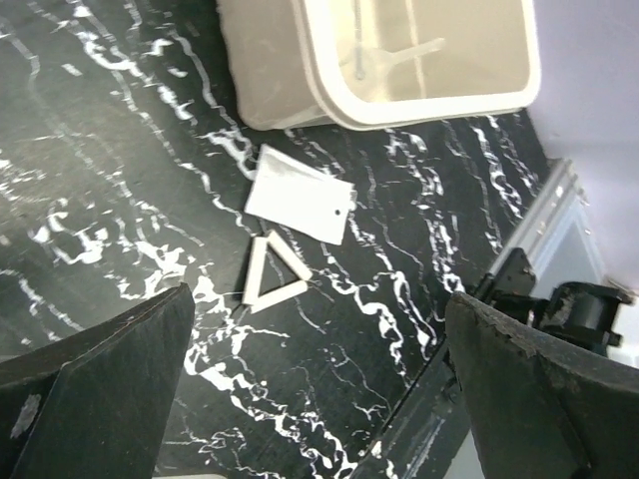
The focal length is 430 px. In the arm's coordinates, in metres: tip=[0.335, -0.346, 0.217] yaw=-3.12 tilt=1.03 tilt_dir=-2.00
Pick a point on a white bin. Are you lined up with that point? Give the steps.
White bin: at (308, 45)
Where the gripper would land if lowered straight down: (156, 269)
Gap right in the image ≈ 0.035 m
Gap up in the image ≈ 0.116 m
Image right, in the arm's axes = (cos(yaw), sin(yaw)) = (cos(-3.12), sin(-3.12)) = (-1.000, -0.022)
Image up, in the arm's axes = (-sin(yaw), cos(yaw)) = (0.022, -1.000)
Move = gap right × image right + gap up × image up = 0.035 × (-1.000, -0.022) + 0.116 × (0.022, -1.000) = (-0.032, -0.117) m
Target = tip + move = (0.335, -0.346) + (-0.032, -0.117) = (0.303, -0.463) m
Length of the move = √((-0.032)² + (-0.117)²) = 0.121 m
Lined up (within 0.02 m)? 0.121 ≥ 0.02, so no
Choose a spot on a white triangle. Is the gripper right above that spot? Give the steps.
White triangle: at (273, 241)
Where the gripper would land if lowered straight down: (156, 269)
Gap right in the image ≈ 0.091 m
Gap up in the image ≈ 0.020 m
Image right, in the arm's axes = (cos(yaw), sin(yaw)) = (cos(-3.12), sin(-3.12)) = (-1.000, -0.022)
Image up, in the arm's axes = (-sin(yaw), cos(yaw)) = (0.022, -1.000)
Move = gap right × image right + gap up × image up = 0.091 × (-1.000, -0.022) + 0.020 × (0.022, -1.000) = (-0.091, -0.022) m
Target = tip + move = (0.335, -0.346) + (-0.091, -0.022) = (0.244, -0.368) m
Length of the move = √((-0.091)² + (-0.022)²) = 0.094 m
Lined up (within 0.02 m)? 0.094 ≥ 0.02, so no
